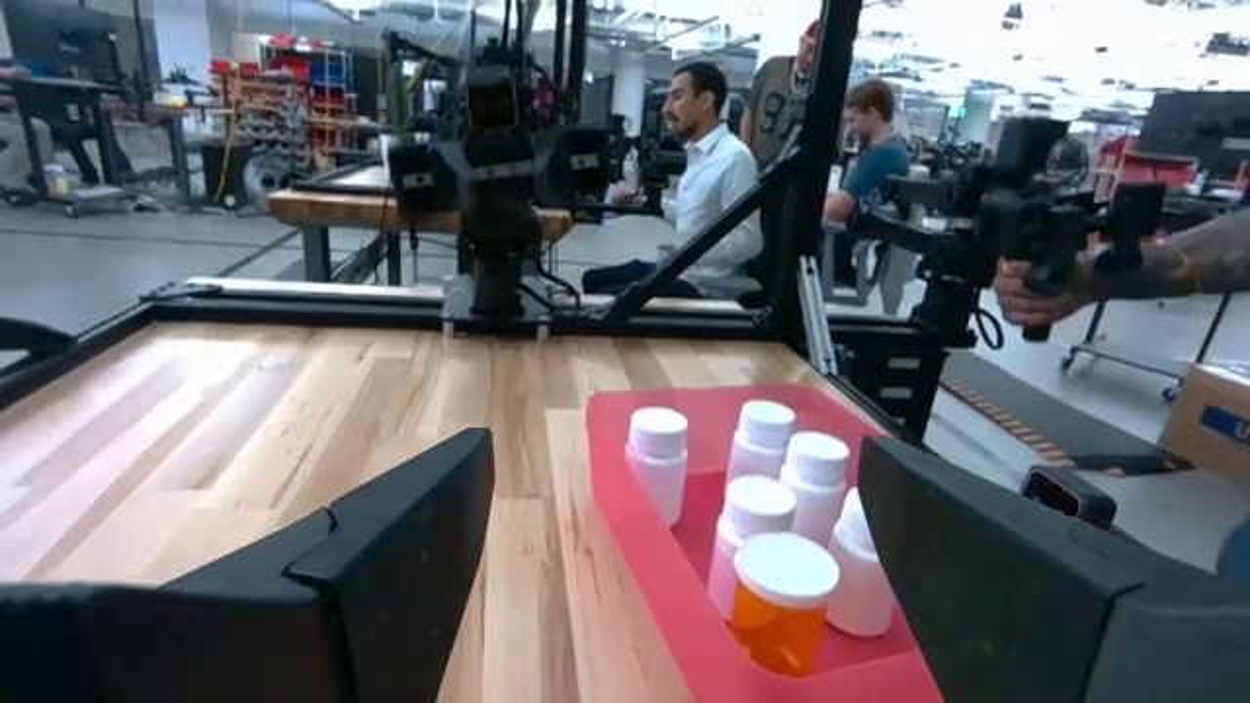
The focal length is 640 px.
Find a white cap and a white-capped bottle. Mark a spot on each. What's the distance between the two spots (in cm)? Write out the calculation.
White cap: at (784, 565), depth: about 28.9 cm
White-capped bottle: at (657, 422), depth: about 40.4 cm
Gap in the image plane: about 7.5 cm
Depth gap = 40.4 - 28.9 = 11.5 cm
Total distance = sqrt(gap in the image plane^2 + depth gap^2) = sqrt(7.5^2 + 11.5^2) = 13.7 cm
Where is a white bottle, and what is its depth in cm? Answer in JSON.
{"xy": [756, 514], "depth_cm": 32.3}
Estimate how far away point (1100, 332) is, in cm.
406.4
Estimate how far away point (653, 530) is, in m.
0.33
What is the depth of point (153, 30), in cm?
413.4
